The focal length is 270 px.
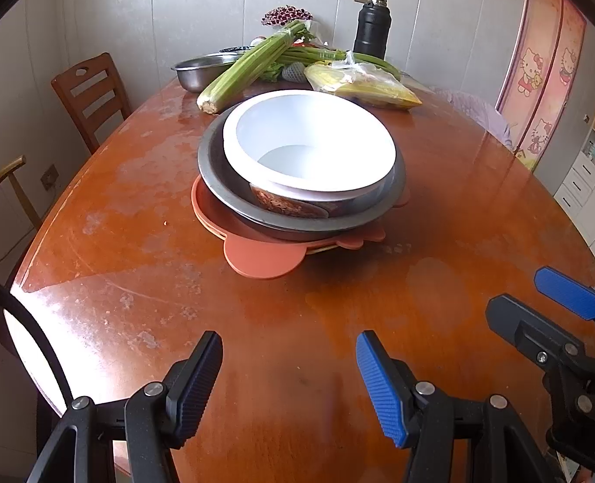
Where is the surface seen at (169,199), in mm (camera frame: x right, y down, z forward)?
(-118, -41, 226)

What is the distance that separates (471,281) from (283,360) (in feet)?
0.54

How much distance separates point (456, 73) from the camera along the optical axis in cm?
105.8

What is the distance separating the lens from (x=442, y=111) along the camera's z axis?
1.822 ft

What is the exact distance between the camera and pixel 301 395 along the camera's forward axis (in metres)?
0.12

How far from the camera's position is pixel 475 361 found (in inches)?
5.53

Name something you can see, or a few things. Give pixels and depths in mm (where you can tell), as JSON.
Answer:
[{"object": "round white bowl", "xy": [310, 145], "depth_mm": 212}, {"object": "steel basin", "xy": [196, 71], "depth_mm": 406}, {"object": "glossy brown wooden table", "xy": [129, 276], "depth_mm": 166}, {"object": "black flask", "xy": [372, 28]}, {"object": "wide grey metal plate", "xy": [224, 188], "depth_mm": 148}]

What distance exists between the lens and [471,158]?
0.37 meters

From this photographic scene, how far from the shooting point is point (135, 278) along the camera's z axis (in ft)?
0.54

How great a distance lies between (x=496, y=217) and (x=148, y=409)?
360mm

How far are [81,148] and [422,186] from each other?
4.637 feet

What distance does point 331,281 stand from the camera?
177 mm

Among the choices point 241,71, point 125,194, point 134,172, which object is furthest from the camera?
point 241,71

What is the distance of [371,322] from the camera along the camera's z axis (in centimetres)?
15.8

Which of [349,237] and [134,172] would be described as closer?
[349,237]

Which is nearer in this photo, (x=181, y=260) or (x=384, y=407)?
(x=384, y=407)

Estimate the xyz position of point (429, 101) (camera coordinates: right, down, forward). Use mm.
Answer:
(366, -400, 606)

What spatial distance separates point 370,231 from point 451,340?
9.4cm
